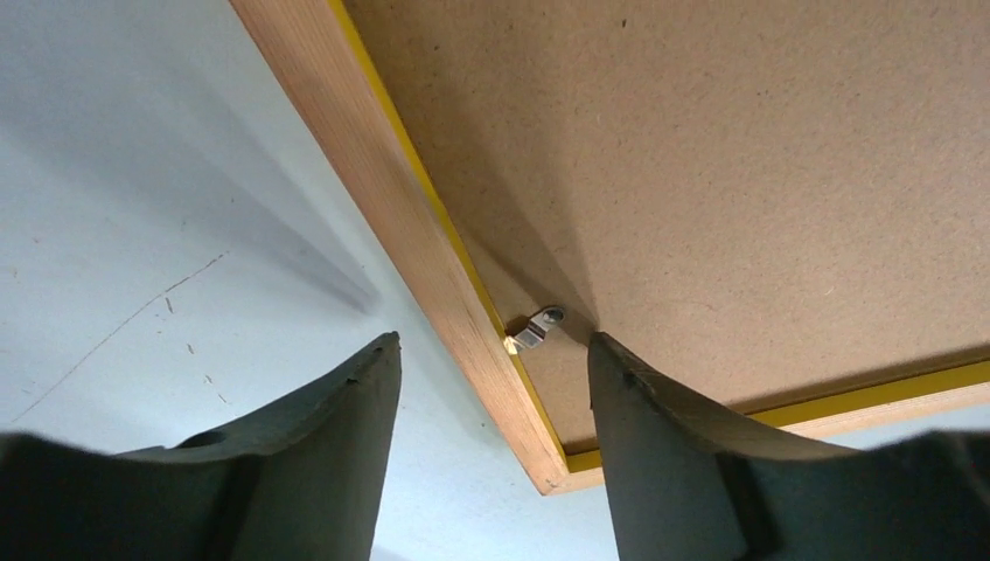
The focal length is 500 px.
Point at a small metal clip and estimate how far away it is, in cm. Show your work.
Pixel: (544, 320)
Opposite edges: (509, 352), (561, 307)
Span in the image = √((561 − 509)² + (352 − 307)²) = 69 px
Physical span ≈ 2.1 cm
Distance = focal length × physical span ÷ span in the image = 500 × 2.1 ÷ 69 = 15.2 cm
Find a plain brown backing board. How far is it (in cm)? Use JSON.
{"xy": [706, 163], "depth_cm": 11.7}
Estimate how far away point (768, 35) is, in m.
0.100
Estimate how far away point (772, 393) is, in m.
0.184
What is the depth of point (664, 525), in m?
0.080
